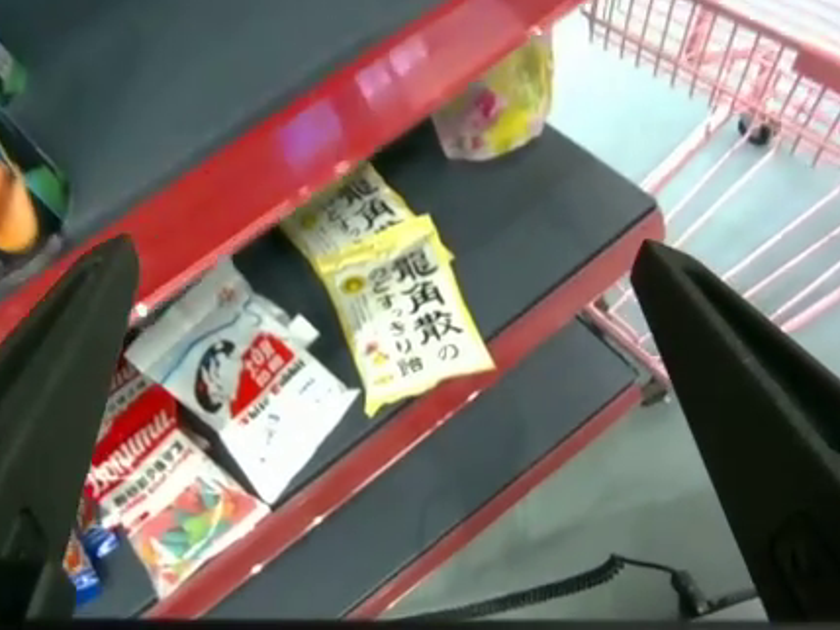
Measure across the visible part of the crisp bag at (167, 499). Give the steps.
Physical span ≈ 16.1 cm
Opposite edges: (110, 430), (214, 554)
Span in pixels = √((214 - 110)² + (554 - 430)²) = 162 px
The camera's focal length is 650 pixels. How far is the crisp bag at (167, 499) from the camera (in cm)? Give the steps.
Depth = focal length × physical span / span in pixels = 650 × 16.1 / 162 = 64.6 cm
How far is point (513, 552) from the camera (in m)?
1.017
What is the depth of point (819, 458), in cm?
8.0
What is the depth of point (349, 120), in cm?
29.8
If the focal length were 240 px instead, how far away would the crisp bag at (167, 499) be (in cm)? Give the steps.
Depth = focal length × physical span / span in pixels = 240 × 16.1 / 162 = 23.9 cm
